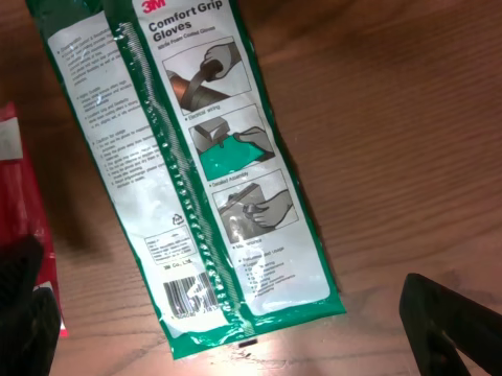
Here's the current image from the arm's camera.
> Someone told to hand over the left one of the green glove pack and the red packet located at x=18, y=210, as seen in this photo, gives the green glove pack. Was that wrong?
Yes
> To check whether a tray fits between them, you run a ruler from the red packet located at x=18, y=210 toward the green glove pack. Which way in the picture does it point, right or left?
Right
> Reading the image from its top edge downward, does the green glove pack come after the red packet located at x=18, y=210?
No
